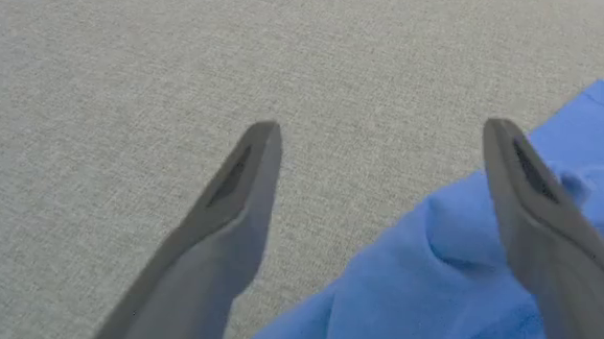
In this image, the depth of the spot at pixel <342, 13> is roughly 33.5 centimeters.
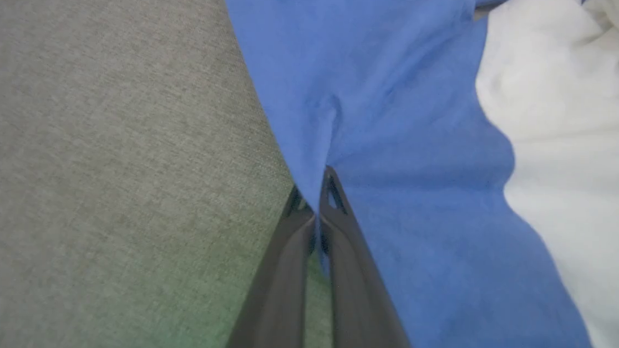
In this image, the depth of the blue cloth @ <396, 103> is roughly 11.3 centimeters.
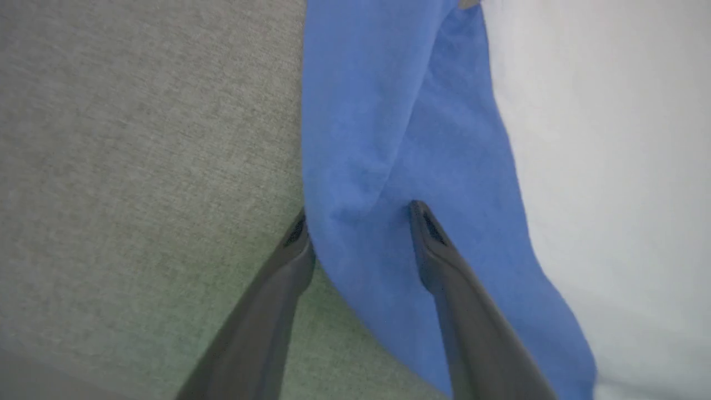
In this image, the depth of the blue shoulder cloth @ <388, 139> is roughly 10.8 centimeters.
